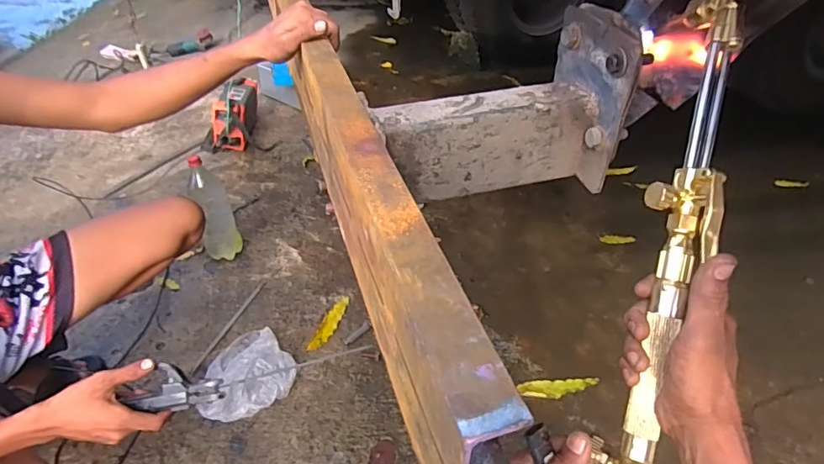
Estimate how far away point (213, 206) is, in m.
1.26
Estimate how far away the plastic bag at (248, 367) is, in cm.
105.1
